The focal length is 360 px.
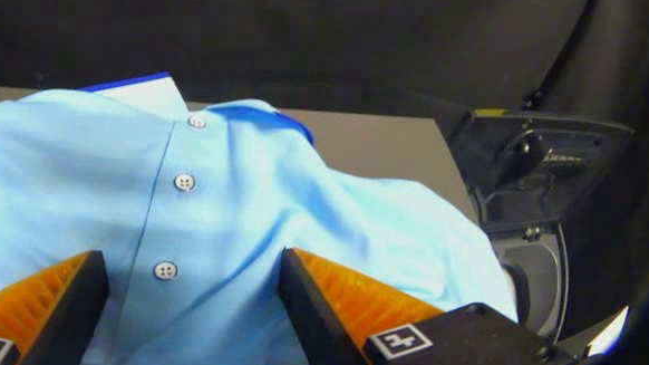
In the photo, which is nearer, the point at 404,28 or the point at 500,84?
the point at 404,28

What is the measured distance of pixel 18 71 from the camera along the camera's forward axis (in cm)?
52.7

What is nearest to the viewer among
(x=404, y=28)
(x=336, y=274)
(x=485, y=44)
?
(x=336, y=274)

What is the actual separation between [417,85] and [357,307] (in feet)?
2.801

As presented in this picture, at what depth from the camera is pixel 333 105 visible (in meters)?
0.858

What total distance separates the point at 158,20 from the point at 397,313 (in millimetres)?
666

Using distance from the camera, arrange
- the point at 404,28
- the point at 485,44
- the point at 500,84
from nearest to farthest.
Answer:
the point at 404,28 → the point at 485,44 → the point at 500,84

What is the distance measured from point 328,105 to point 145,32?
465mm

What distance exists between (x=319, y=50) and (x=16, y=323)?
29.13 inches

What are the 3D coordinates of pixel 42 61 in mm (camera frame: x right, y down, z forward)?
(-571, -269, 531)

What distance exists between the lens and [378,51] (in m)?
0.750

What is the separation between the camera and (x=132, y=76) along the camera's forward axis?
63.2 centimetres

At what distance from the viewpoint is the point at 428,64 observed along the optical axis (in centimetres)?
82.2

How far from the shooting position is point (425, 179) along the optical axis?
0.220 meters

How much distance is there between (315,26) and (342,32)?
0.065 meters

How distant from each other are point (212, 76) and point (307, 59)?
0.207 meters

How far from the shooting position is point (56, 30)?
19.04 inches

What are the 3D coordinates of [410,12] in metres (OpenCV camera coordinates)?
(0.215, -0.388, 0.682)

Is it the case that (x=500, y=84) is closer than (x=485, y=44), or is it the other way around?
(x=485, y=44)

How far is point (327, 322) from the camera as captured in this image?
4.22 inches

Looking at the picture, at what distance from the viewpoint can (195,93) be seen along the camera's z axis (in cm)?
72.0

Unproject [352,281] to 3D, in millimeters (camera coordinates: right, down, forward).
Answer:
(14, 43, 133)

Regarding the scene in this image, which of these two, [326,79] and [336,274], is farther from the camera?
[326,79]
